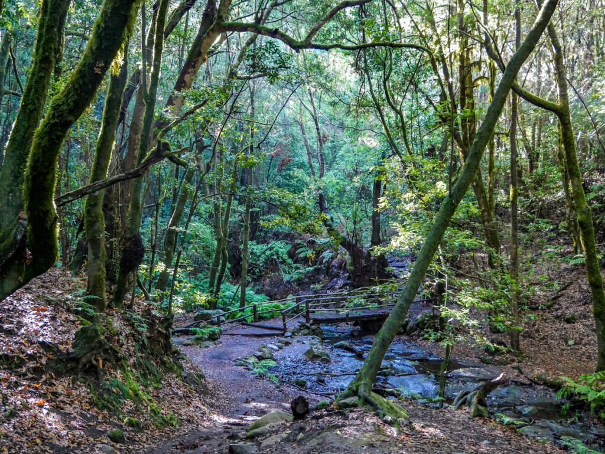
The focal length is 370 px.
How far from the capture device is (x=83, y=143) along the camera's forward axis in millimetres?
10352

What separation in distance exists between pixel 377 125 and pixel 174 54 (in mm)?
8592

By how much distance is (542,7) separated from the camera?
20.8 feet

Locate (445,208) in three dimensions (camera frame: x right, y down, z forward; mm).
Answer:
(2288, -302, 5926)

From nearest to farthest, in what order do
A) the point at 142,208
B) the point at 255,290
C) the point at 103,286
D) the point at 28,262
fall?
the point at 28,262 < the point at 103,286 < the point at 142,208 < the point at 255,290

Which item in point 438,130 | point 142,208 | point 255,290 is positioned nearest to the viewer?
point 142,208

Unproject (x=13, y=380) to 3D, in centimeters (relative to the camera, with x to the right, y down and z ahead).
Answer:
(-325, 173, 418)

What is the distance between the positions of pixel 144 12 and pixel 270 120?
30.7ft

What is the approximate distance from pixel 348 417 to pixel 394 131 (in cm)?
1209

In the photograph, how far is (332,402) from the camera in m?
5.66

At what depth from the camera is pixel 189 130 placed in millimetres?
9297

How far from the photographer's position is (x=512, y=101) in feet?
37.3

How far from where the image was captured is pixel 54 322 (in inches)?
214

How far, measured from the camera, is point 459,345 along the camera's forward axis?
13.1m

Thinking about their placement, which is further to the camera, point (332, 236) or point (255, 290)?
point (255, 290)

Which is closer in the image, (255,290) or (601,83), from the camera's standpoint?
(601,83)

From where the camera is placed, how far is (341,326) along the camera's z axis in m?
17.0

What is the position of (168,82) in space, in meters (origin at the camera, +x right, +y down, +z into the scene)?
(-5.69, -6.16, 15.78)

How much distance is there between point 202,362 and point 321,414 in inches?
255

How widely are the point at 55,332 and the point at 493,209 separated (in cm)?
1263

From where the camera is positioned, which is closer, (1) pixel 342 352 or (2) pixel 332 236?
(2) pixel 332 236

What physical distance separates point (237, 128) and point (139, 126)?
940 cm

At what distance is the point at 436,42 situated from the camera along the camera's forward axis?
8.68 metres
